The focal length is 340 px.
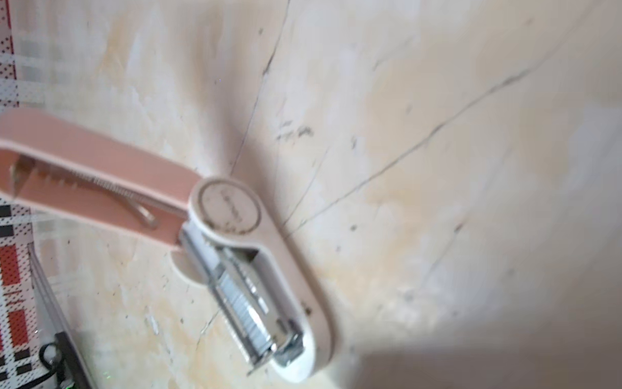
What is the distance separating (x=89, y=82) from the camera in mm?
243

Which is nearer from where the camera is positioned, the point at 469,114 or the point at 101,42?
the point at 469,114

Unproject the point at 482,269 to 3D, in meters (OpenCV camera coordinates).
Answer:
(0.036, 0.015, 0.070)

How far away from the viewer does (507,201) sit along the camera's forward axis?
0.066 meters

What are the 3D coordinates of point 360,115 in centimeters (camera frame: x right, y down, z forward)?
(1.2, -1.8, 8.8)

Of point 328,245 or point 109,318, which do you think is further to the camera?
point 109,318

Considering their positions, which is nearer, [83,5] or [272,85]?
[272,85]

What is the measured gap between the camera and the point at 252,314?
98 millimetres

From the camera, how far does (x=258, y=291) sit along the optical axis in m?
0.100

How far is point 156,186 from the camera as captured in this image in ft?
0.333

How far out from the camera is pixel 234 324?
0.105 m

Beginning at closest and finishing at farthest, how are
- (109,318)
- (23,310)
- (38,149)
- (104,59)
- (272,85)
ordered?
(38,149) → (272,85) → (104,59) → (109,318) → (23,310)

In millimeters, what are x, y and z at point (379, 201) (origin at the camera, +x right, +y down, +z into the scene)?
(17, 2, 86)

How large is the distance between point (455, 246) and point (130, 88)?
0.186 meters

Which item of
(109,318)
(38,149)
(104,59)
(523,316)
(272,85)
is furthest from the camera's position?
(109,318)

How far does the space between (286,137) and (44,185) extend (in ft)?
0.237

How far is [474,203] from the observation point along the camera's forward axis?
0.070 m

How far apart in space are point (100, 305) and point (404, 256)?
297 millimetres

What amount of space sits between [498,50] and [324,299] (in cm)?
7.3

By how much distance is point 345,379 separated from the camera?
3.90 inches

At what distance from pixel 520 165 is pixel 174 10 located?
0.469 ft

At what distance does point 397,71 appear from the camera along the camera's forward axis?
0.080 meters
